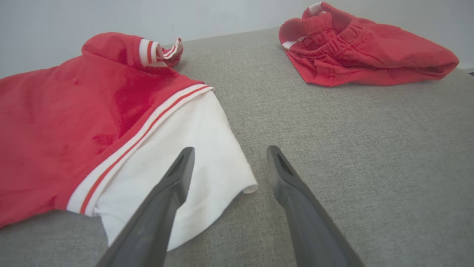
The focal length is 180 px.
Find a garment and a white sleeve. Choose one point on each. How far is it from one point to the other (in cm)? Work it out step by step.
Garment: pixel (344, 49), depth ≈ 16.8 cm
White sleeve: pixel (196, 127), depth ≈ 15.8 cm
Difference across the image ≈ 15.4 cm
Depth difference = 16.8 - 15.8 = 1.0 cm
Straight-line distance = sqrt(difference across the image^2 + depth difference^2) = sqrt(15.4^2 + 1.0^2) = 15.4 cm
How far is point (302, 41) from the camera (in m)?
0.233
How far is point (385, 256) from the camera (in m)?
0.097
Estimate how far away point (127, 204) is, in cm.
11.9
